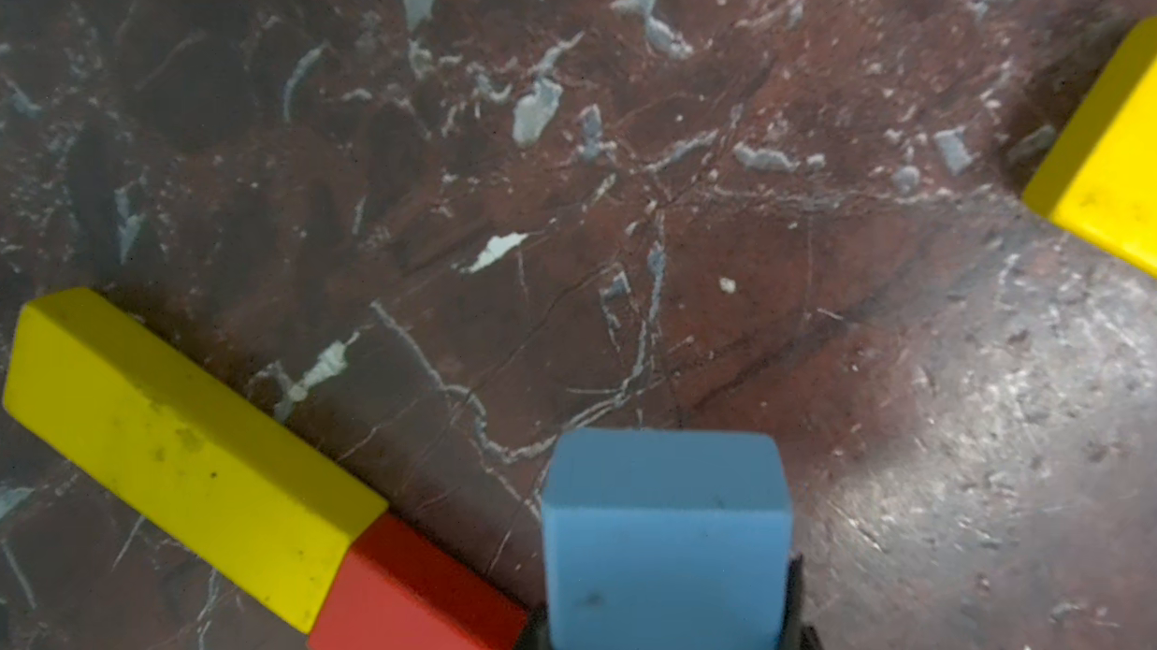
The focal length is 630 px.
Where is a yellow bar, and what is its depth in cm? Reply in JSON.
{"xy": [190, 455], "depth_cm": 13.8}
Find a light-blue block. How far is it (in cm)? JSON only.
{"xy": [664, 506], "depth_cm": 7.2}
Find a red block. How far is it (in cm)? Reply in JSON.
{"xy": [414, 630], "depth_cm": 13.4}
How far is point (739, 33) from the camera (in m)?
0.11
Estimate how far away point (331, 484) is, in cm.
14.1
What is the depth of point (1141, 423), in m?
0.11
